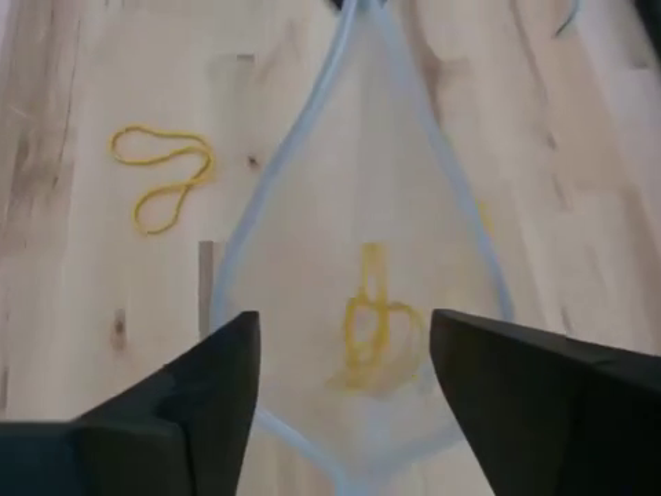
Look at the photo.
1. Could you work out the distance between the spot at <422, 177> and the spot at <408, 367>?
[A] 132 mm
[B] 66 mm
[A]
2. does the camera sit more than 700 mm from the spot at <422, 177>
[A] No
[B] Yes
[A]
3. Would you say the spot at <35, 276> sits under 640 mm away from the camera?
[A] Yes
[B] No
[A]
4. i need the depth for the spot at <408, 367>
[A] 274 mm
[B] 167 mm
[A]
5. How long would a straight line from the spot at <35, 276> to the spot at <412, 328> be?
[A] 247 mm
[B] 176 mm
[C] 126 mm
[A]
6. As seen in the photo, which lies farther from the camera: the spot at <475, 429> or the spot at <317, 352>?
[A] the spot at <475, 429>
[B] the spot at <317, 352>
[B]
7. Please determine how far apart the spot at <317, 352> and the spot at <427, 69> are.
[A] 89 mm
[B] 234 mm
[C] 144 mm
[B]
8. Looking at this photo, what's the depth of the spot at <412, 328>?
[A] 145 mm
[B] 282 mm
[B]
